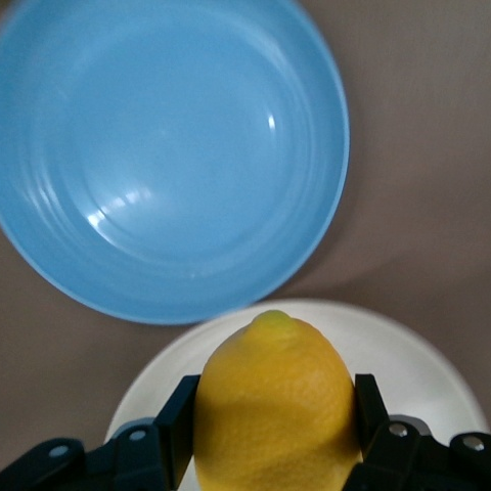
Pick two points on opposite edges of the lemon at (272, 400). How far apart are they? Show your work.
Physical size ≈ 5.4 cm
Opposite edges: (195, 400), (354, 400)
Apparent size = 354 - 195 = 159 px
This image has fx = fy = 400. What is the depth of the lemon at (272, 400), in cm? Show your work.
Depth = focal length × physical size / apparent size = 400 × 5.4 / 159 = 13.6 cm
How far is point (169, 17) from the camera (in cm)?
21.7
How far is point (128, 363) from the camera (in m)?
0.245
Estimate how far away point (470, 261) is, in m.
0.242
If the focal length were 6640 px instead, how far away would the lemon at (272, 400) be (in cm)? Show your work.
Depth = focal length × physical size / apparent size = 6640 × 5.4 / 159 = 225.5 cm
